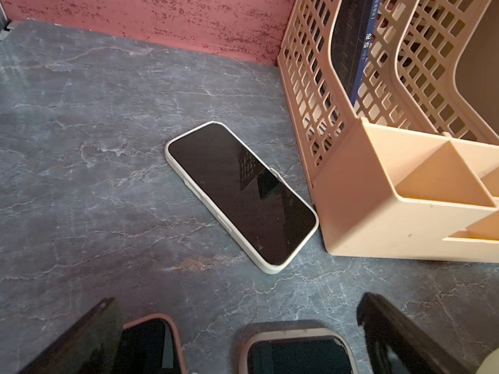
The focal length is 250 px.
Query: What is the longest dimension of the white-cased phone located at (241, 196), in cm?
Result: 15.4 centimetres
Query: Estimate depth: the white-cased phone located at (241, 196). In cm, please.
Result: 23.2 centimetres
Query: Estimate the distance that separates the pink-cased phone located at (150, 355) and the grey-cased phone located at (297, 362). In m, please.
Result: 0.092 metres
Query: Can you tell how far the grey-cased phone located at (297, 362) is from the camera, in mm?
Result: 161 millimetres
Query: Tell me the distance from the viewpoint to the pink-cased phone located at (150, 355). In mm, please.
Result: 146 millimetres
